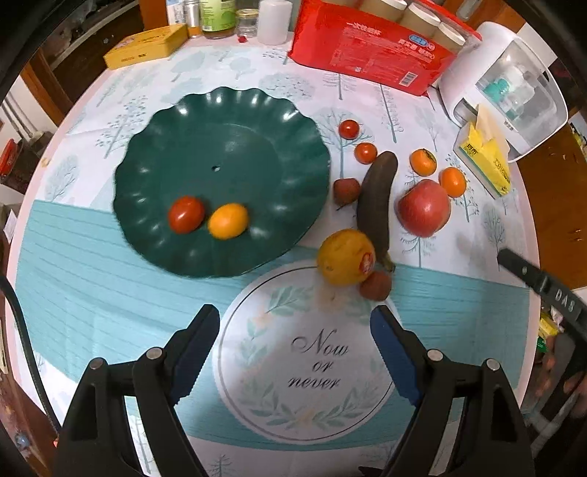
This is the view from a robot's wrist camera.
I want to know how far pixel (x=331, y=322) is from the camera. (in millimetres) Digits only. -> 213
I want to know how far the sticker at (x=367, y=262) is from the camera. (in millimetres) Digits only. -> 181
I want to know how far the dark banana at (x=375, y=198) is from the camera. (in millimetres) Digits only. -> 219
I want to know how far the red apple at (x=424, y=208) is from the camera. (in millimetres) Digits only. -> 200
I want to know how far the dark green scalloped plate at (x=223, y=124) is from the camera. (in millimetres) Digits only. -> 239
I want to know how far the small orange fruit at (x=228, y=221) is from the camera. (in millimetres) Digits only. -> 188
